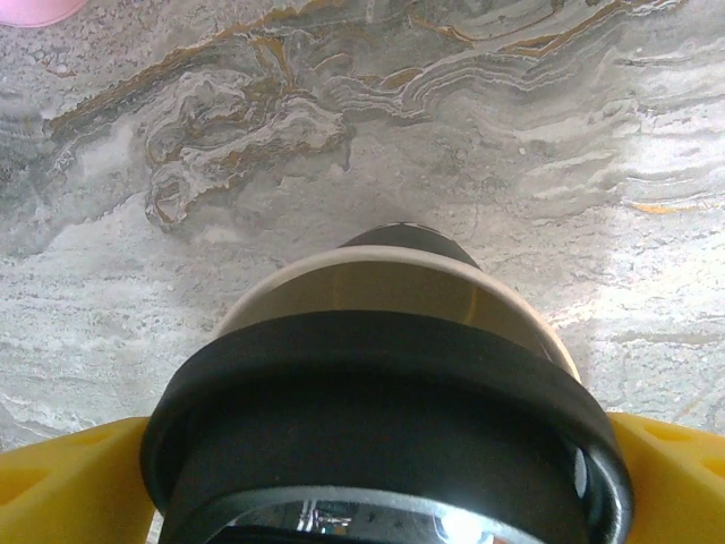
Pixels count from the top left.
The direct distance between the lidded takeout coffee at 385,375 and the spot at pixel 201,342 works out to 19.0 centimetres.
The distance separating the spot at pixel 509,141 and the spot at pixel 339,376 is roughly 14.8 centimetres.
The spot at pixel 339,376 has a depth from the camera of 6.3 centimetres.
